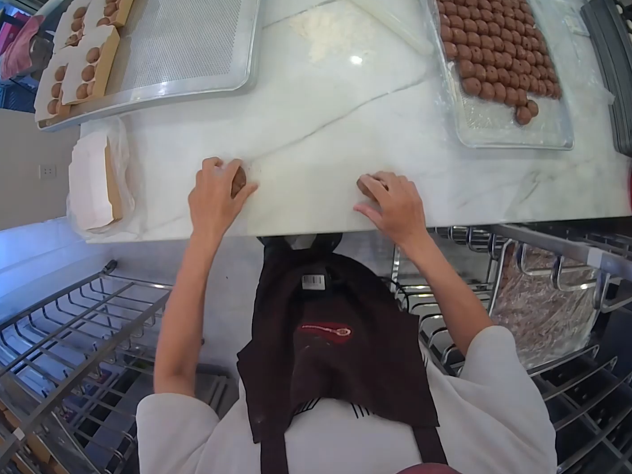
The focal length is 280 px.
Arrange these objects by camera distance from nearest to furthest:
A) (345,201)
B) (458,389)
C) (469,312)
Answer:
(458,389)
(469,312)
(345,201)

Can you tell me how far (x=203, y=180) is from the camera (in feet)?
1.370

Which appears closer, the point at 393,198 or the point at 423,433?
the point at 423,433

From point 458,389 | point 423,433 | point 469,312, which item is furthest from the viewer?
point 469,312

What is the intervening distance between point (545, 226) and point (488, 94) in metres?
0.861

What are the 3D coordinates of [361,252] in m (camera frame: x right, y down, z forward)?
(0.227, 0.080, 1.360)

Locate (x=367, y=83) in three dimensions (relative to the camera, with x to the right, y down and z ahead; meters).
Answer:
(0.095, -0.286, 0.450)

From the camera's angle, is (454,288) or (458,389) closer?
(458,389)

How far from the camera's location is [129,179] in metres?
0.443

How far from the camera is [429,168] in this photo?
0.481 m

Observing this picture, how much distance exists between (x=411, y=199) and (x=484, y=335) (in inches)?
9.50

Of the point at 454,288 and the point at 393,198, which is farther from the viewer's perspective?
the point at 393,198

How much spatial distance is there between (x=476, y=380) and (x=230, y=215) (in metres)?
0.426

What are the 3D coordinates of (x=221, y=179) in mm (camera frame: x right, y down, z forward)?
(-155, -92, 424)

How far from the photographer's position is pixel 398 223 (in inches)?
16.70

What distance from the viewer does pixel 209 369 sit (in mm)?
600

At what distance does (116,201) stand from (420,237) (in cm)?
54.5

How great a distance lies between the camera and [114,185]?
0.403m

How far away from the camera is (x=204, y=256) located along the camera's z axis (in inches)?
15.37

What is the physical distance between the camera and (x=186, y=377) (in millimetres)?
342

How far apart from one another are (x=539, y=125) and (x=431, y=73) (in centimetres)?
30.6

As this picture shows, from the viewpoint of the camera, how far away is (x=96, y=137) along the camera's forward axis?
39.3cm

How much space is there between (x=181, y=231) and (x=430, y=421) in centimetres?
53.2
